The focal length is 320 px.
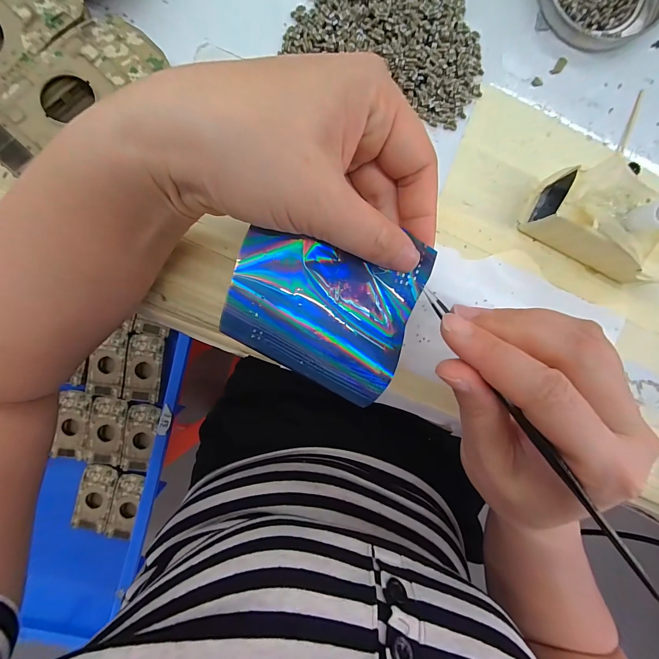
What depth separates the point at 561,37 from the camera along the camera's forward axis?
0.628 ft

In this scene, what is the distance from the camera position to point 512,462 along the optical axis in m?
0.141

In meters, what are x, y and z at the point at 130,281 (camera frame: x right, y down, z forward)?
(-0.094, -0.023, 0.150)

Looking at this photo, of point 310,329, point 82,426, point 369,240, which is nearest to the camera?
point 369,240

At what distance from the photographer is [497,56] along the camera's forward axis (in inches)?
7.52

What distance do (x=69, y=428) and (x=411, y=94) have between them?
0.588 metres

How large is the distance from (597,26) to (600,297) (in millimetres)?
164

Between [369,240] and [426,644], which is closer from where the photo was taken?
[369,240]

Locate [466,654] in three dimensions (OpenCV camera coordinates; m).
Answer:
(0.071, 0.167, 0.162)

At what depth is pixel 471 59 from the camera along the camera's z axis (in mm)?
187

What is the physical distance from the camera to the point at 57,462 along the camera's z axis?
459mm

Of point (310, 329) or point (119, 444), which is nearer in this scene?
point (310, 329)

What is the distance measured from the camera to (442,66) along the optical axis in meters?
0.182

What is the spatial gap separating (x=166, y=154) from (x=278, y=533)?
197 mm

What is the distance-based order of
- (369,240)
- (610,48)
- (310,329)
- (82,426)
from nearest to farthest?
(369,240), (310,329), (610,48), (82,426)

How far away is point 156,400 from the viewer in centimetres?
45.9

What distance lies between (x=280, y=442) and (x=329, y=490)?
72mm

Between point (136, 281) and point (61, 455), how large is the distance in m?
0.473

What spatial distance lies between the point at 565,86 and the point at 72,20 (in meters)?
0.278

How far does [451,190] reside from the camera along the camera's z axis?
0.638 feet

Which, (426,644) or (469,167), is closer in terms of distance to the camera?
(426,644)

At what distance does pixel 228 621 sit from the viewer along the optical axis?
0.455 ft

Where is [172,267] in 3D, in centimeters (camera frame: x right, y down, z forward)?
(-9.1, -3.6, 18.2)
